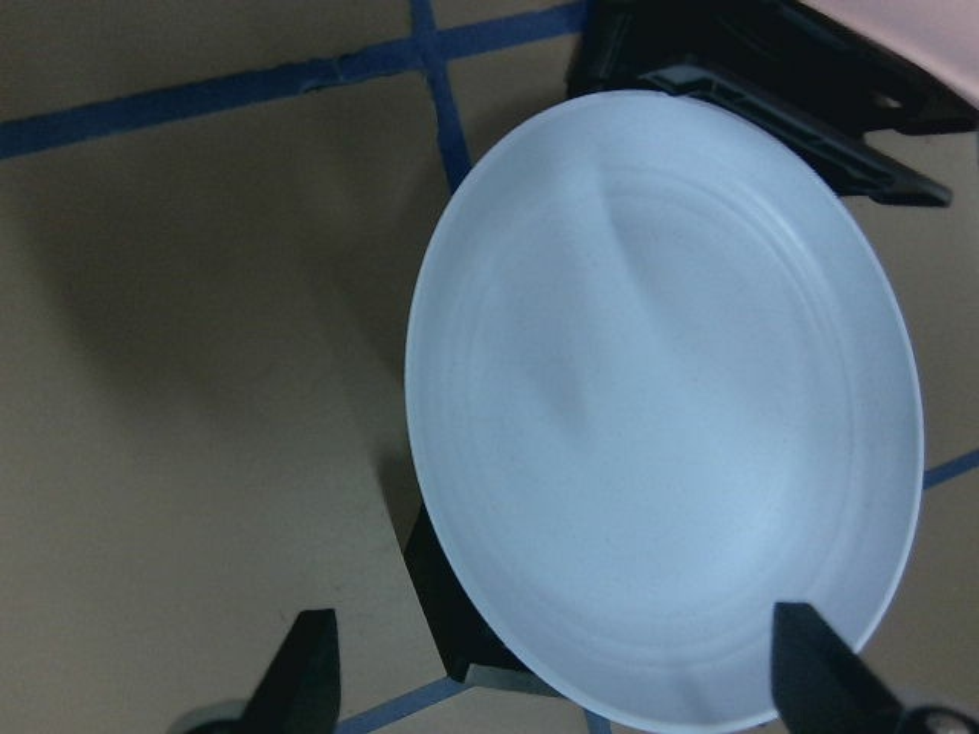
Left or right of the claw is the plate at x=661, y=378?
Right
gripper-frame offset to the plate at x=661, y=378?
4.8 centimeters right / 4.3 centimeters up / 10.4 centimeters forward
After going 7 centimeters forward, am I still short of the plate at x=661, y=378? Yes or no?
Yes
